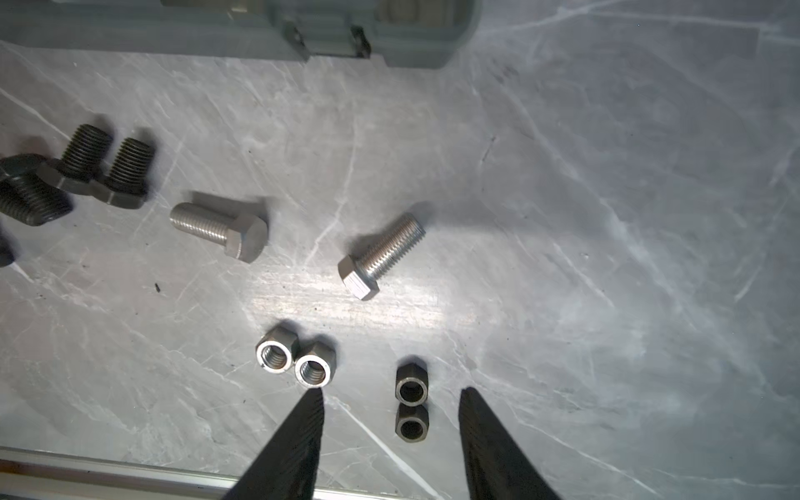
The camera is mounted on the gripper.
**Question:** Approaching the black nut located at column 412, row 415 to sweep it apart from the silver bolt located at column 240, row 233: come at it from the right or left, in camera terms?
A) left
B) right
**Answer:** A

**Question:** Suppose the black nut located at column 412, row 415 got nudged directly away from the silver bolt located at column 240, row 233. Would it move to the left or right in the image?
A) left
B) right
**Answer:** B

